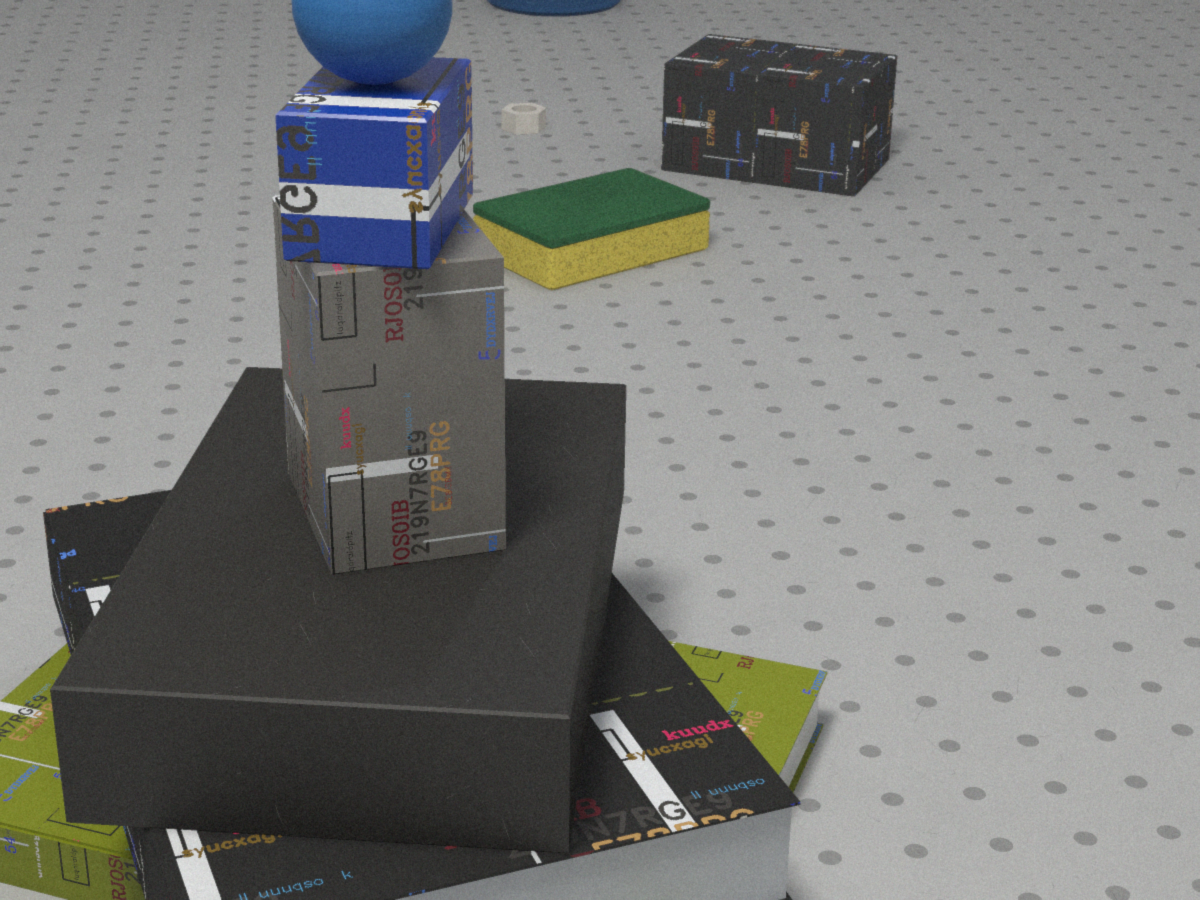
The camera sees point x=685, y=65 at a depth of 1.199 m.
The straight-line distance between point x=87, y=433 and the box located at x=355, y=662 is 0.396 m.
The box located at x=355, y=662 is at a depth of 0.524 m.
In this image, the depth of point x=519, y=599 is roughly 0.555 m.
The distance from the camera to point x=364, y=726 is 0.508 m.
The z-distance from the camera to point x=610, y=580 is 0.650 m.
